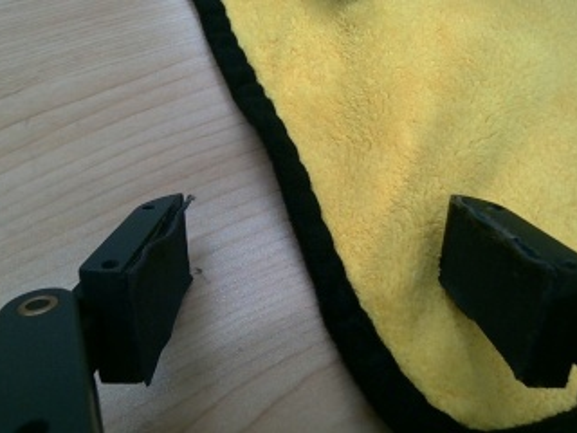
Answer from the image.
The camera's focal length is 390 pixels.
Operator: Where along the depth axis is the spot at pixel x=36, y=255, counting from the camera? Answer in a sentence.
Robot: Along the camera's viewing axis, the spot at pixel x=36, y=255 is 10.7 cm out.
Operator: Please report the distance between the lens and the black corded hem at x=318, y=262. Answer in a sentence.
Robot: Looking through the camera, the black corded hem at x=318, y=262 is about 10.7 cm away.
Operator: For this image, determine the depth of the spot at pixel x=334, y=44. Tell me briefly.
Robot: The depth at the spot at pixel x=334, y=44 is 14.0 cm.
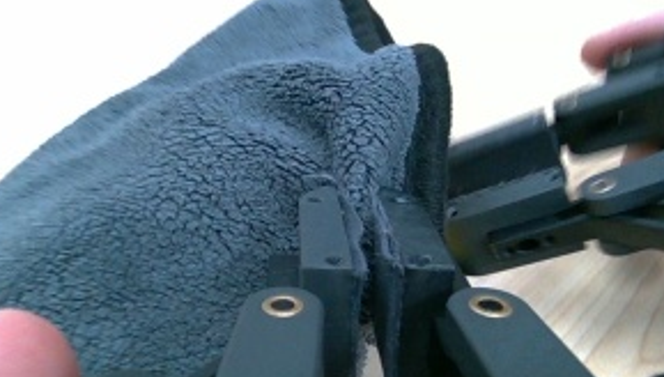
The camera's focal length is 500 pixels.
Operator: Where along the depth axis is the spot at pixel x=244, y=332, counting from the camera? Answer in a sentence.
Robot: Along the camera's viewing axis, the spot at pixel x=244, y=332 is 6.6 cm out.
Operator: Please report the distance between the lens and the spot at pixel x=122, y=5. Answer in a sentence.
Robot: Looking through the camera, the spot at pixel x=122, y=5 is about 25.7 cm away.
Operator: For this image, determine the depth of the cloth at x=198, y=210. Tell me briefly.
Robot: The depth at the cloth at x=198, y=210 is 12.9 cm.
